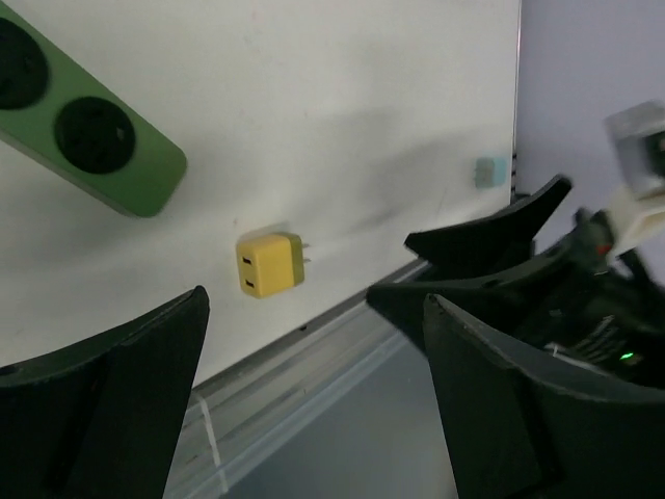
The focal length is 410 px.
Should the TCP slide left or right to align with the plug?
Left.
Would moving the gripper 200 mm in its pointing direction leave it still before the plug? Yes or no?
No.
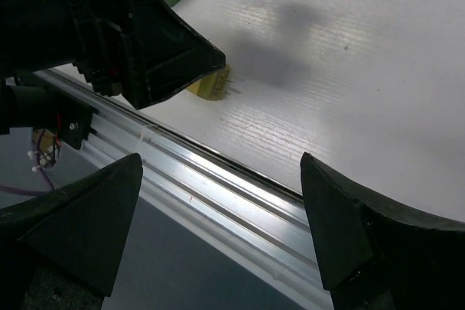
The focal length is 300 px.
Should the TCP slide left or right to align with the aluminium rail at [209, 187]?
Left.
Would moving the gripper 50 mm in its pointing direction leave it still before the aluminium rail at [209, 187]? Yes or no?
Yes.
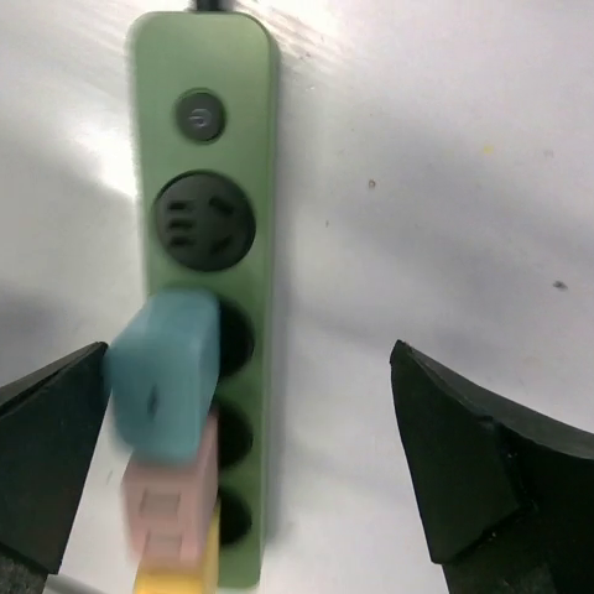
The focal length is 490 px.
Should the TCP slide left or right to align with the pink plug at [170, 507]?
Left.
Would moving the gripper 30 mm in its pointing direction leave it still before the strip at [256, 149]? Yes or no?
Yes.
